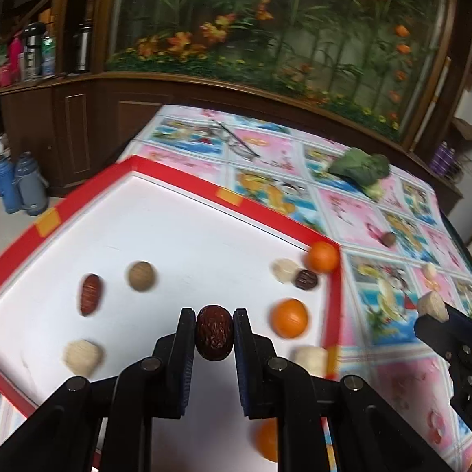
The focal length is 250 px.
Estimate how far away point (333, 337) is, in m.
0.169
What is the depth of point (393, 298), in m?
0.240
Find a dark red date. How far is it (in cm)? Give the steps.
Position in the image: (213, 332)
Endpoints: (214, 304), (214, 361)
Size in pixels = 361 - 304 = 57 px
True size ≈ 2.6 cm
Distance = focal length · true size / size in pixels = 250 · 2.6 / 57 = 11.4 cm
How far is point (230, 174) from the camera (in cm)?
34.1
